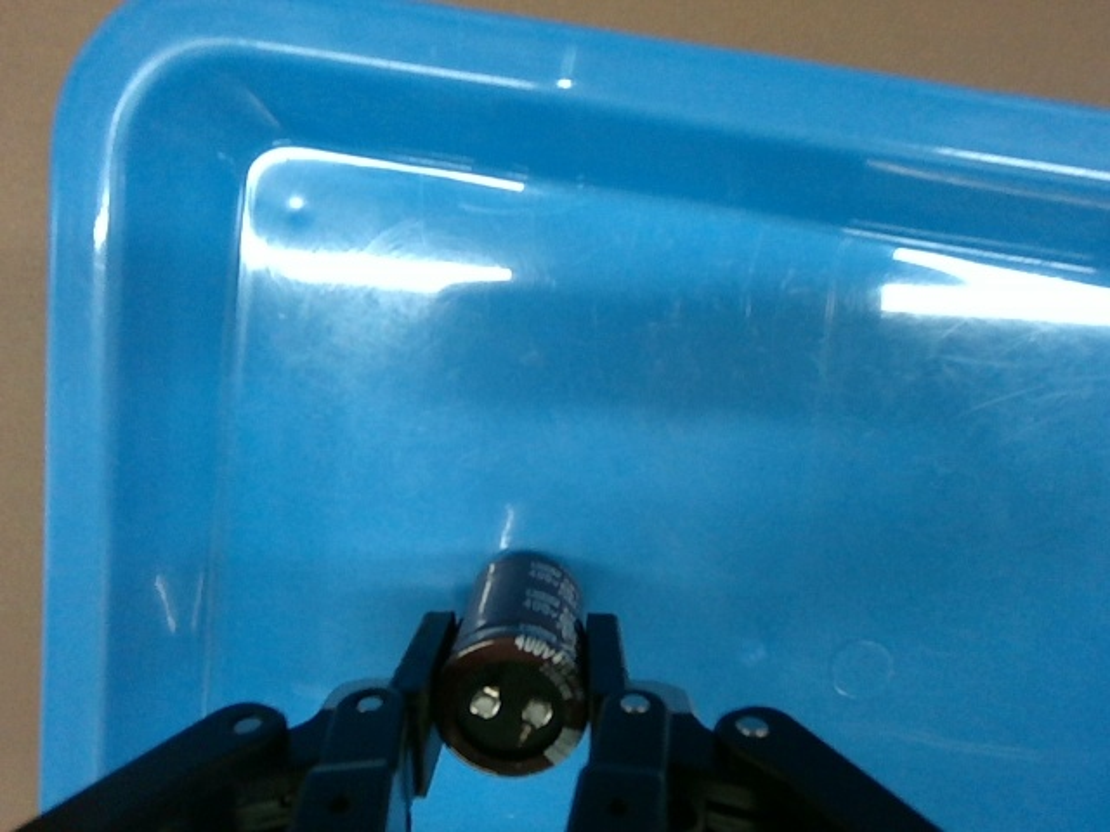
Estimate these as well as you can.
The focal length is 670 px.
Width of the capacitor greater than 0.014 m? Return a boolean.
true
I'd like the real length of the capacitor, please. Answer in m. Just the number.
0.050
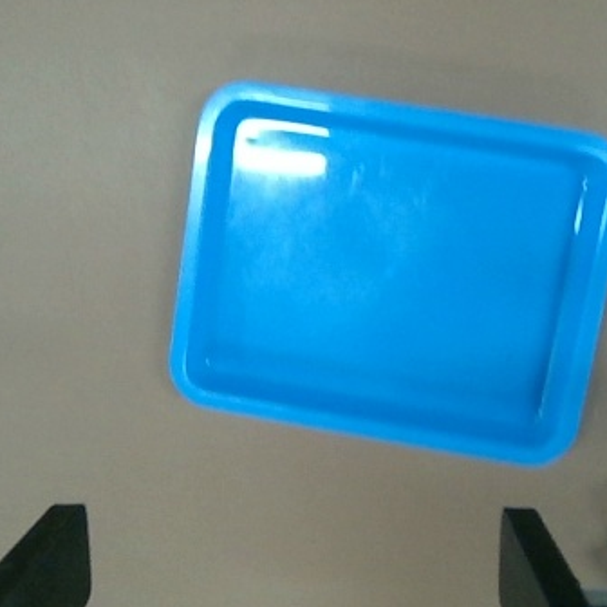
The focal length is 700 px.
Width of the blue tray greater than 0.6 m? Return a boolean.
false
